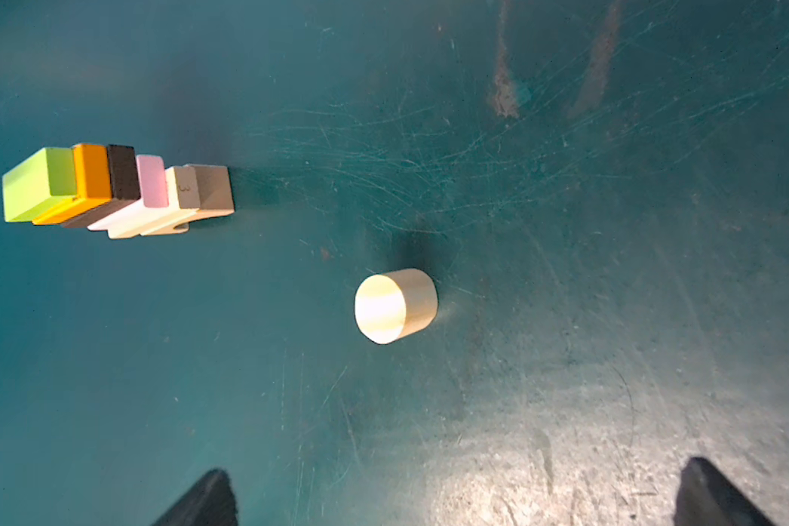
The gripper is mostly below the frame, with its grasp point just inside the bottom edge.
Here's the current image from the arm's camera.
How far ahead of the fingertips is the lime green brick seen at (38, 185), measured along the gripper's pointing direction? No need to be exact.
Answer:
17 centimeters
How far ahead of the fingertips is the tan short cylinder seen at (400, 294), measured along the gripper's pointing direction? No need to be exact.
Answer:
13 centimeters
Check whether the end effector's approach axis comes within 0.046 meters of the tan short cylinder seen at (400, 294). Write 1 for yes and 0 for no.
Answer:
0
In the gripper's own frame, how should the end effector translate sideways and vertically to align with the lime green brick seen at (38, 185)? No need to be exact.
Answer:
left by 20 centimeters, down by 2 centimeters
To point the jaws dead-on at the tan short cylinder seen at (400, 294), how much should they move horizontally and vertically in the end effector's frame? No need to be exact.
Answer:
left by 2 centimeters, down by 5 centimeters
